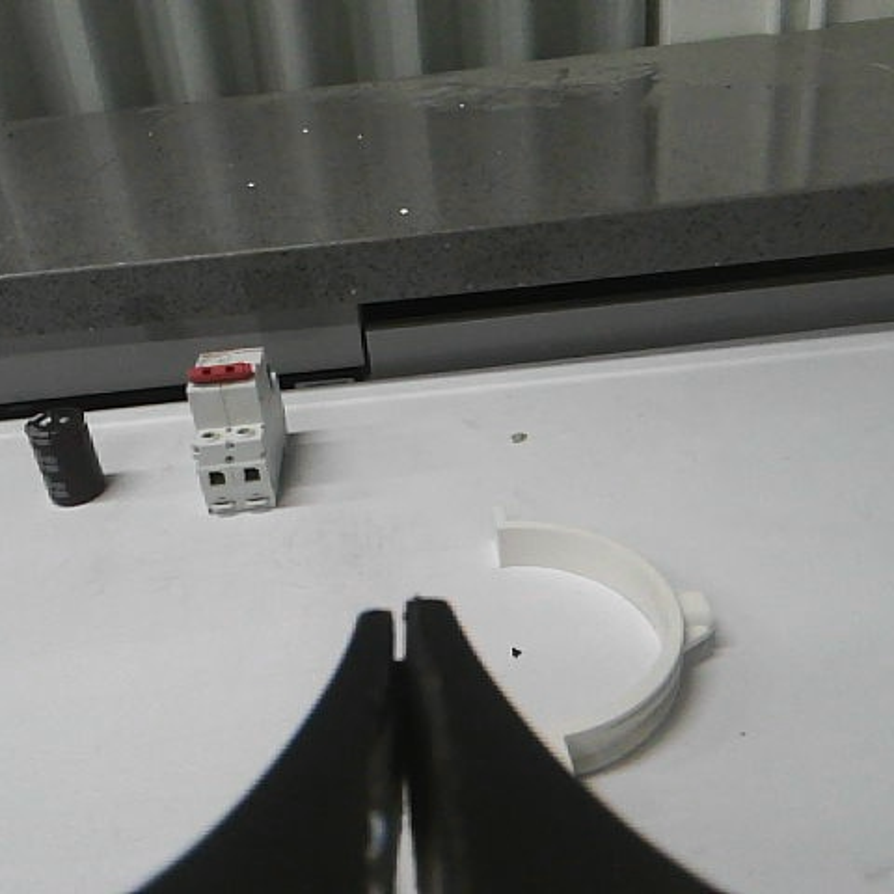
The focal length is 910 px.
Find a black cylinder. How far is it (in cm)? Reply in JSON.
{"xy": [56, 433], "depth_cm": 47.6}
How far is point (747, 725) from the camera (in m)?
0.321
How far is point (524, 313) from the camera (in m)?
0.570
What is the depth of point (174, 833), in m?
0.309
